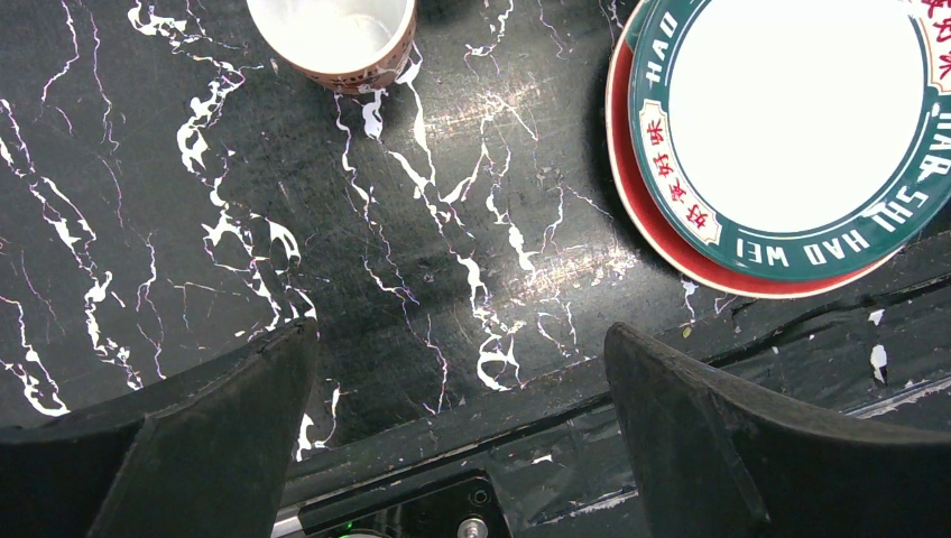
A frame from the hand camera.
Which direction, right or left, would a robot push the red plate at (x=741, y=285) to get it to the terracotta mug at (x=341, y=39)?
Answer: left
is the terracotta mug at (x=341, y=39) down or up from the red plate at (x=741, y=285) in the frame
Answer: up
